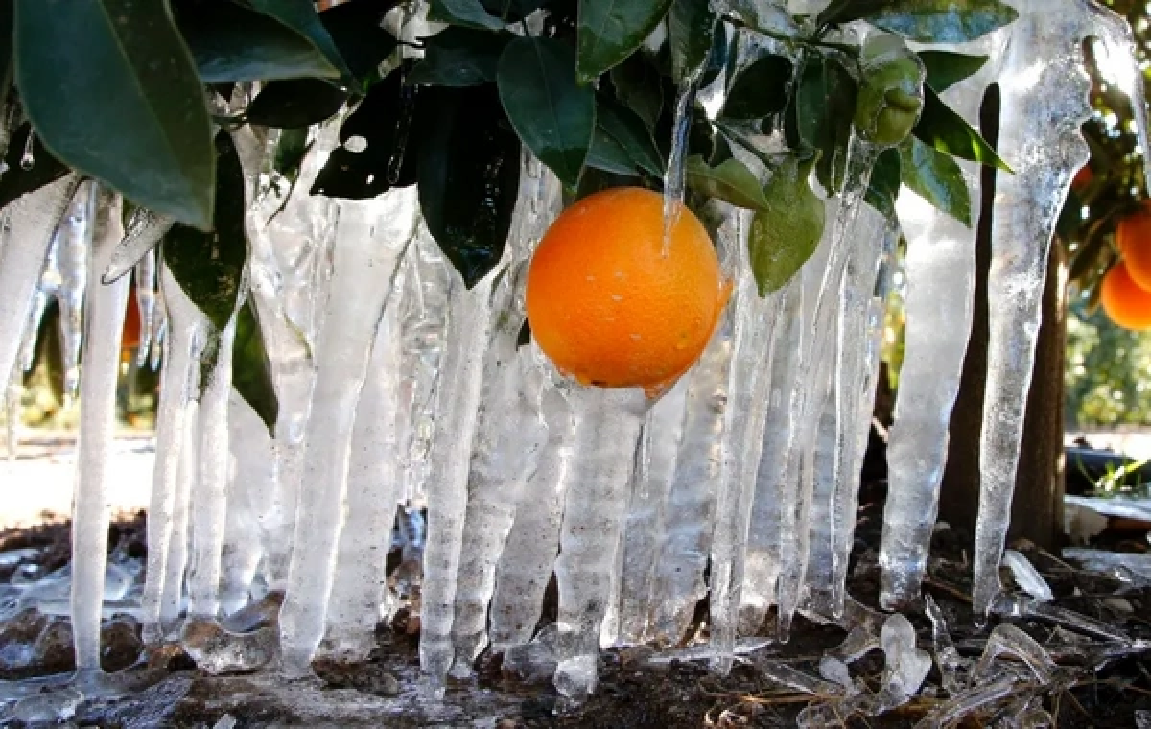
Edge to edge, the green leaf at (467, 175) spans 4 centimeters.
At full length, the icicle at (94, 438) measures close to 22 centimeters.
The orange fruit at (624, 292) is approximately 7 centimeters in width.
